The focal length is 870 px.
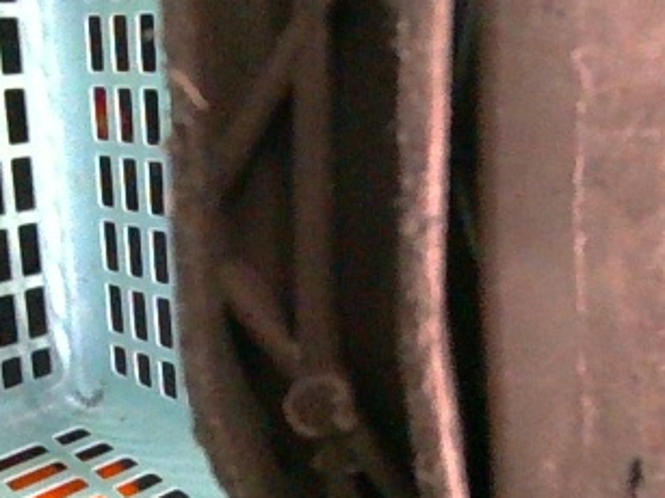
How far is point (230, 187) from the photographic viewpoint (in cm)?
8.5

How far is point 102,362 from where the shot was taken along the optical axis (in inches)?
14.89

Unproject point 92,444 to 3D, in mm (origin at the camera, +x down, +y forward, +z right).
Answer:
(82, 358, -101)

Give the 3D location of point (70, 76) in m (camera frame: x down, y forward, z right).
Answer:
(-0.069, 0.343, -0.105)

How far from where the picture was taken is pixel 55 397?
14.91 inches

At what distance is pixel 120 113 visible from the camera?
0.339 m

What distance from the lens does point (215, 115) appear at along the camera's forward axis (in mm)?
83

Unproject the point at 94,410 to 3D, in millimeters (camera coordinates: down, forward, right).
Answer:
(71, 377, -105)

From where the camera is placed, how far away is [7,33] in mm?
333

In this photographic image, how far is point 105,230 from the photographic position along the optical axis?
0.360 meters

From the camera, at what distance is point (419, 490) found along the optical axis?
0.087 m

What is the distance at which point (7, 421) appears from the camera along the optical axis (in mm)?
367
